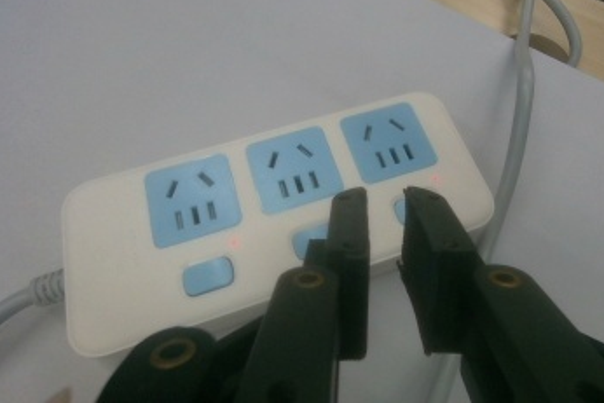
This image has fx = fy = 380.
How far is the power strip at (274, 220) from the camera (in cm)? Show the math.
Real size ≈ 16.4 cm
Opposite edges: (65, 279), (473, 165)
Apparent size = √((473 - 65)² + (279 - 165)²) = 424 px
Distance from the camera = focal length × real size / apparent size = 380 × 16.4 / 424 = 14.7 cm
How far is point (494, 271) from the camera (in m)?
0.073
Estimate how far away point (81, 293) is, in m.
0.135
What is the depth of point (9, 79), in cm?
20.7
